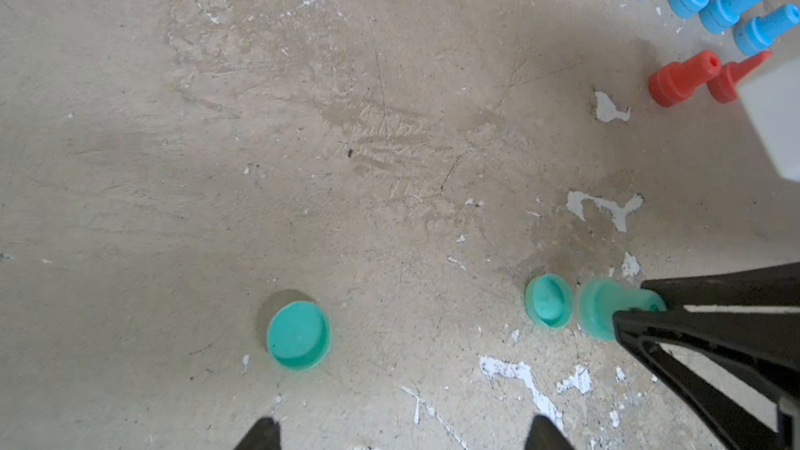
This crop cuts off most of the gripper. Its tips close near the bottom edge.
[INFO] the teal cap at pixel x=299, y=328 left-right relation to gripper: left
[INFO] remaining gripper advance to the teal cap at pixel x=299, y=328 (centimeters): 7.9
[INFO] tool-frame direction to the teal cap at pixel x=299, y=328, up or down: down
